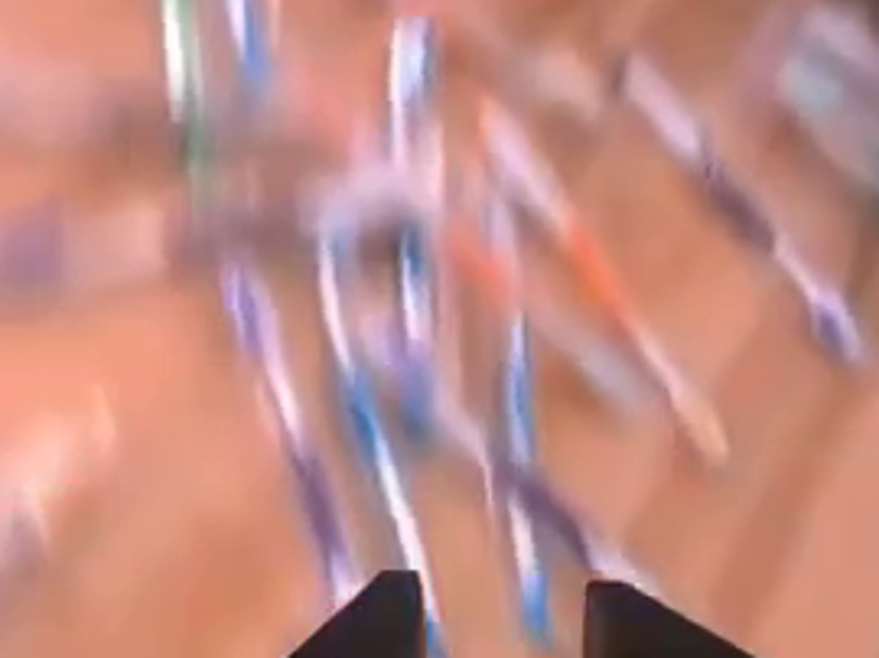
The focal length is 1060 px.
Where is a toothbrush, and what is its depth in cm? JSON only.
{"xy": [519, 164], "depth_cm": 46.3}
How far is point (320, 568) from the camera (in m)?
0.367
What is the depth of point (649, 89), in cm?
51.2
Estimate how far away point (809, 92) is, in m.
0.567
